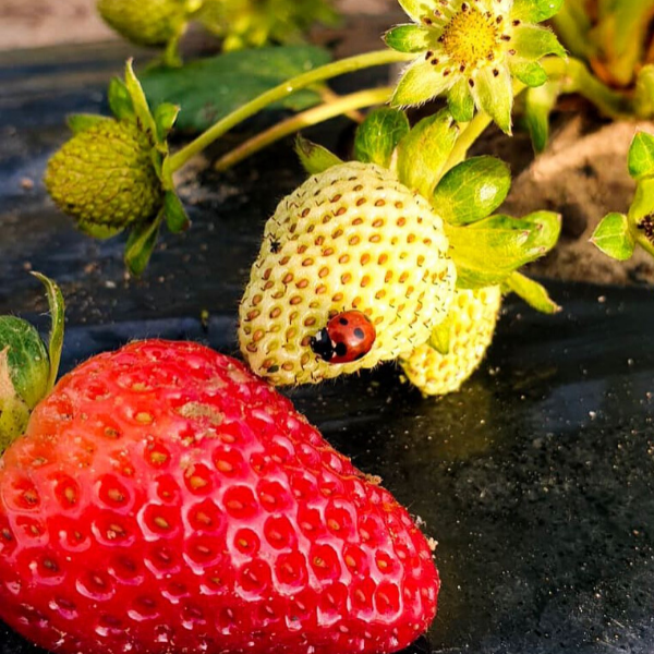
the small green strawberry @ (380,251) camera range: 16 centimeters
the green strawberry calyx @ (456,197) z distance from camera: 17 centimeters
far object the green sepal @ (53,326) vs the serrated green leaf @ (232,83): The serrated green leaf
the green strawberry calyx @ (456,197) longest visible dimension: 3 centimeters
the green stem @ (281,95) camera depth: 20 centimeters
